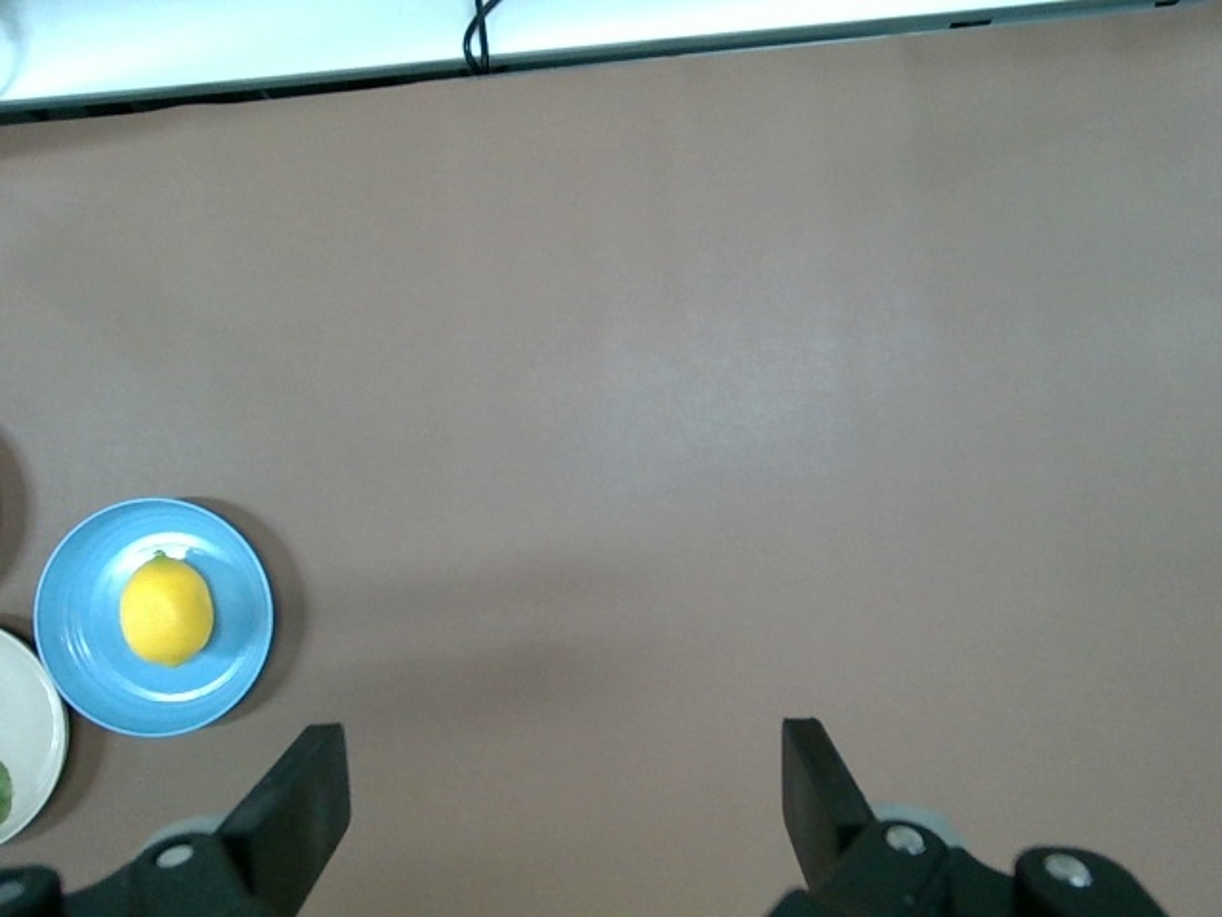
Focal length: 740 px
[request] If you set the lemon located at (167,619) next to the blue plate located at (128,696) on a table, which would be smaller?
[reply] The lemon.
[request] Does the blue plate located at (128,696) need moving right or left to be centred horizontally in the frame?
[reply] Right.
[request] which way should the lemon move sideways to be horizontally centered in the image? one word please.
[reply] Right.
